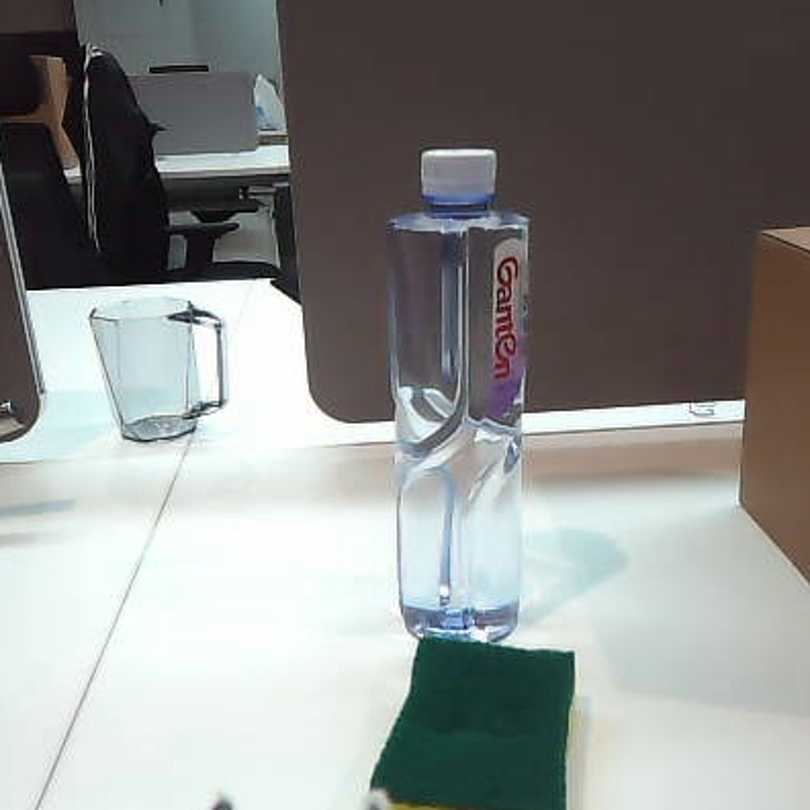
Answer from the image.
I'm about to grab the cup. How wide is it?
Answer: 10.0 centimeters
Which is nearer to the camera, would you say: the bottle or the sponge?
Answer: the sponge
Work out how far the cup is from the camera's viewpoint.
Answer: 73.1 centimeters
